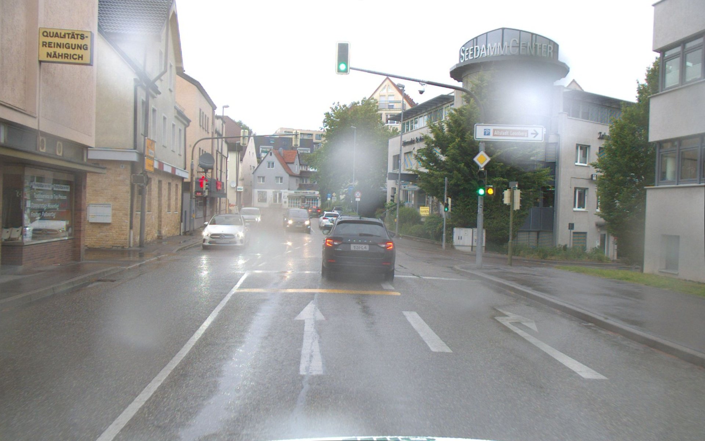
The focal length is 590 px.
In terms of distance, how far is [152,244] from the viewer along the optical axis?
25.0m

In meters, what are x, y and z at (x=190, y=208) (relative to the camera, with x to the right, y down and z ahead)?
(-11.61, -0.57, 41.06)

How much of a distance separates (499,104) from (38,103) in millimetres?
29358

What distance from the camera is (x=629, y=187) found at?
2538 cm

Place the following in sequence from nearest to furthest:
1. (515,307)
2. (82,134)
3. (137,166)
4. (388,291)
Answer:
(515,307), (388,291), (82,134), (137,166)

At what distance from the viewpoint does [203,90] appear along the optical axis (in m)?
43.0

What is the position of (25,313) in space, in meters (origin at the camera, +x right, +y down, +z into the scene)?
(-5.06, 1.40, 9.01)

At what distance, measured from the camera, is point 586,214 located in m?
45.1

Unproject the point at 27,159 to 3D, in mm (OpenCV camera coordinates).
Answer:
(-6817, -1120, 12214)

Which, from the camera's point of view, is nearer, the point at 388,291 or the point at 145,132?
the point at 388,291

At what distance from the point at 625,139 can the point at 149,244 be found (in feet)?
67.1

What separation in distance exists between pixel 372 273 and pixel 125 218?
516 inches

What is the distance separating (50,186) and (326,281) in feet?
25.0

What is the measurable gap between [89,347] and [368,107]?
65352 millimetres

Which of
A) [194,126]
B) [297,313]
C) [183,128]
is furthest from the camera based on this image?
[194,126]

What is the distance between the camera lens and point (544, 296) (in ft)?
39.0

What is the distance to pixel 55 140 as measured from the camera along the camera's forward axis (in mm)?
14817

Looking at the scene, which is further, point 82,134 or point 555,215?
point 555,215

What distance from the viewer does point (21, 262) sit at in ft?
44.7

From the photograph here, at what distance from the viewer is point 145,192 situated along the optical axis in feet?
76.7

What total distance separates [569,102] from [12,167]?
41216mm

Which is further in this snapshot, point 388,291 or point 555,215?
point 555,215

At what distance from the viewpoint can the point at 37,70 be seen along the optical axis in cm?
1326
